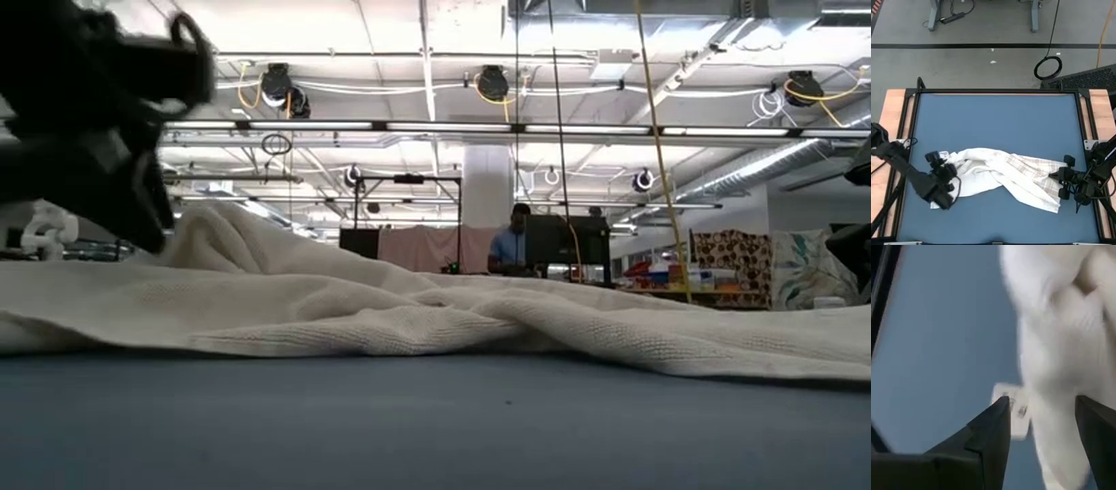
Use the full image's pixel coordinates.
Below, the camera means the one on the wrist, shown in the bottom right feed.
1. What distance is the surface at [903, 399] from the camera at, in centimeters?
34.2 cm.
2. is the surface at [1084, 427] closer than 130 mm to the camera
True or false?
True.
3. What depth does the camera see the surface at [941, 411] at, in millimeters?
282 mm.
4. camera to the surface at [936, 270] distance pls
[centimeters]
32.5 cm.
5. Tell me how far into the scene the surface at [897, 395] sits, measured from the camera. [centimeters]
35.3 cm.
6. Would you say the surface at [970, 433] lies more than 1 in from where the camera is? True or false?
True.
